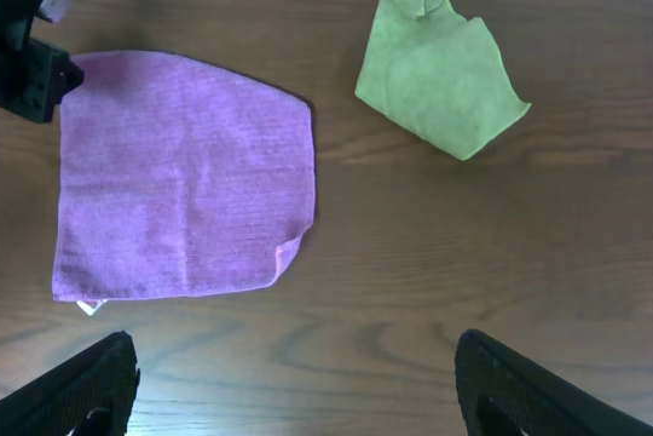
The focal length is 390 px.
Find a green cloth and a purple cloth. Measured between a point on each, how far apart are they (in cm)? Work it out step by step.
Green cloth: at (434, 82), depth ≈ 44.7 cm
Purple cloth: at (188, 175), depth ≈ 45.1 cm
Offset across the image ≈ 30.1 cm
Depth offset = 45.1 - 44.7 = 0.4 cm
Distance = √(offset across the image² + depth offset²) = √(30.1² + 0.4²) = 30.1 cm
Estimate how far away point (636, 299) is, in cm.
42.8
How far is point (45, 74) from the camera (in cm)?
32.7
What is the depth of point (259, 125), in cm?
46.0
